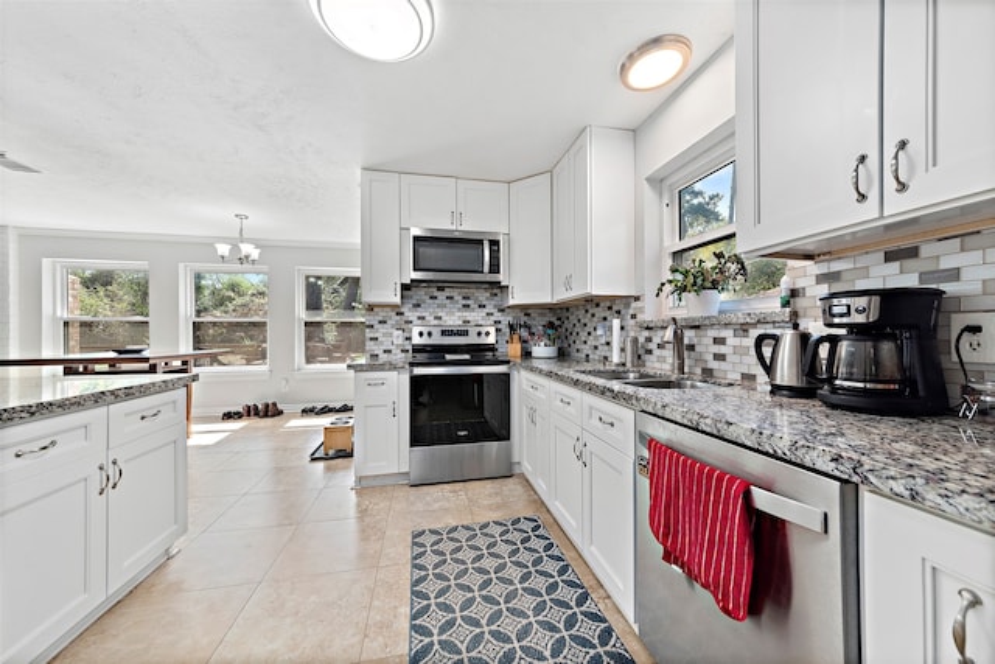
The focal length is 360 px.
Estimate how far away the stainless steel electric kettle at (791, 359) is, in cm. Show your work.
Endpoints: (787, 328), (787, 396)
Real span ≈ 22.2 cm
Span in the image = 396 - 328 = 68 px
Depth = focal length · real span / span in the image = 360 · 22.2 / 68 = 117.5 cm
